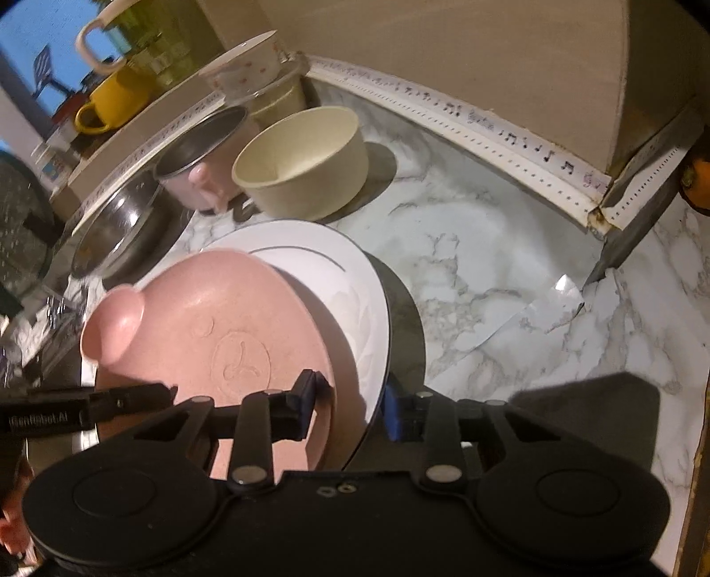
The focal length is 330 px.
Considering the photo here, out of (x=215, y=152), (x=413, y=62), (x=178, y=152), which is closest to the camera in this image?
(x=413, y=62)

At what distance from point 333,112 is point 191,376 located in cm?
24.5

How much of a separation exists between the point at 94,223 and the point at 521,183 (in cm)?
53.2

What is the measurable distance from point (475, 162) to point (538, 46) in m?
0.100

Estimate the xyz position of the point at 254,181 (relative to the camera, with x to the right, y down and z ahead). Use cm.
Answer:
(-8.4, -10.7, 27.7)

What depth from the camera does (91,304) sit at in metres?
0.363

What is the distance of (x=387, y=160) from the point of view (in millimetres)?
290

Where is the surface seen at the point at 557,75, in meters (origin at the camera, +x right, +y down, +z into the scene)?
(0.098, -0.106, 0.104)

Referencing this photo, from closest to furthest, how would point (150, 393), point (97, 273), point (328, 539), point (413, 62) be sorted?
1. point (328, 539)
2. point (150, 393)
3. point (413, 62)
4. point (97, 273)

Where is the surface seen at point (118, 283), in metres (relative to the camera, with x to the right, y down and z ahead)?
(-0.298, -0.022, 0.354)

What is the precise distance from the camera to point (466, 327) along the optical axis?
0.187m

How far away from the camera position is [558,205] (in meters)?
0.144

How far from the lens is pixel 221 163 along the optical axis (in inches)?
10.61

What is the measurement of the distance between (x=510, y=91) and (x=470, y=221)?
4.04 inches

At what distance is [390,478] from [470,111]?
0.718ft

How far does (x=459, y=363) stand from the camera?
17.8cm

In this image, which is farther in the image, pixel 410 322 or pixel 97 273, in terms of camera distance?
pixel 97 273

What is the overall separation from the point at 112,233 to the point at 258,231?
0.336 meters

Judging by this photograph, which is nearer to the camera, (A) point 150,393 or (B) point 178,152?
(A) point 150,393

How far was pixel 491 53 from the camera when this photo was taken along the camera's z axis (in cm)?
13.0

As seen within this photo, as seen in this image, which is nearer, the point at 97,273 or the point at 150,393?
the point at 150,393

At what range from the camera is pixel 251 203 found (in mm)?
324

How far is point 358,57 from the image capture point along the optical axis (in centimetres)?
26.0
